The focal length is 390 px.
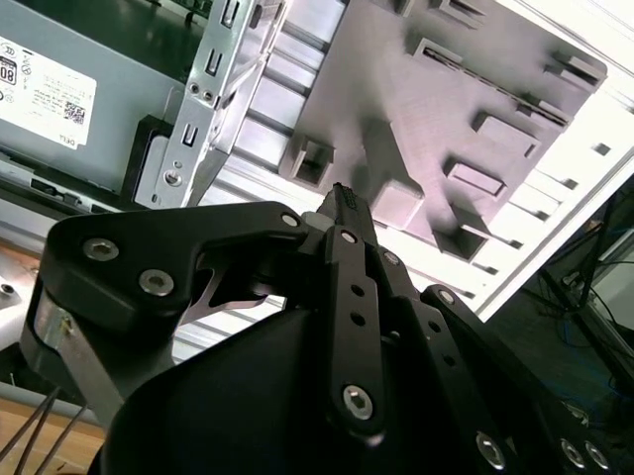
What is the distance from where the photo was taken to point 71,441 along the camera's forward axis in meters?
0.84

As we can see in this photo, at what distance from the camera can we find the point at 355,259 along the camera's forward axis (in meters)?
0.11

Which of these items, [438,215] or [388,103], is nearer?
[388,103]

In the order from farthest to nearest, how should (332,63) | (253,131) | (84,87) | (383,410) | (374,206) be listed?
(253,131) > (332,63) > (374,206) > (84,87) > (383,410)

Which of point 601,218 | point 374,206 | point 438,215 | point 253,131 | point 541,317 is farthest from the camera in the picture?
point 541,317

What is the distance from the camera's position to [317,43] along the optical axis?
1.063 feet

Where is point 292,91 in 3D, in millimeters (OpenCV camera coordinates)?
(-20, -127, 346)

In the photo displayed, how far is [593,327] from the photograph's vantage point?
1059 mm

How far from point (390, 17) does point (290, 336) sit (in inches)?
11.93

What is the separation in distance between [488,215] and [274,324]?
1.195 feet

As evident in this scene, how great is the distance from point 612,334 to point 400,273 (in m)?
1.37

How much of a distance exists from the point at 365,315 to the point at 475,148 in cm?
31.9

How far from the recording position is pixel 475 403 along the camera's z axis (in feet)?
0.24

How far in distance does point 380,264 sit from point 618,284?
1543 millimetres

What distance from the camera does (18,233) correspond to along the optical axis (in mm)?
438

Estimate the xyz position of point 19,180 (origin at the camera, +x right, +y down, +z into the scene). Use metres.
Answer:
(-0.164, -0.030, 0.214)

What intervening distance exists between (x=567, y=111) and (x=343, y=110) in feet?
0.64

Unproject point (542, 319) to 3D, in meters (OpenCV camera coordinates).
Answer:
(0.894, 0.332, 1.534)

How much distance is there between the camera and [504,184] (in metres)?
0.37

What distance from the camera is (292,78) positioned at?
34.0 cm

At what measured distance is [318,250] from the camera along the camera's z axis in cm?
11.6

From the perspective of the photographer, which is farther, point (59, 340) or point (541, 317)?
point (541, 317)

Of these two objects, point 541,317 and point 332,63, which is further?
point 541,317
